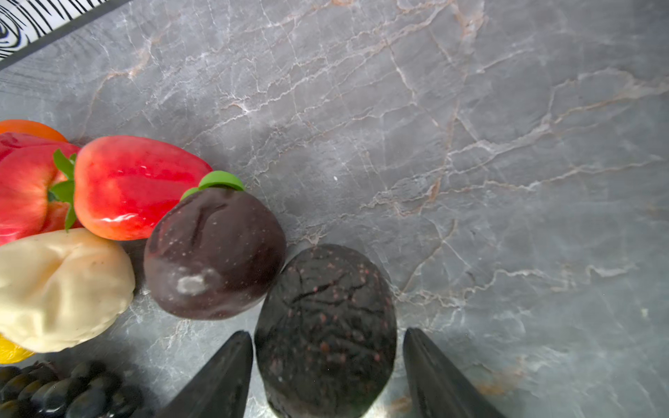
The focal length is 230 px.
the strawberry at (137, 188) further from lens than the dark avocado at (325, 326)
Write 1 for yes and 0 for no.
1

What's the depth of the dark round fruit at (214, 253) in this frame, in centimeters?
Roughly 9 cm.

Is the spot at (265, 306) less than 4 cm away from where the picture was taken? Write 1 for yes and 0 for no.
0

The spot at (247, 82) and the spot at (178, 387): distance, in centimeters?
20 cm

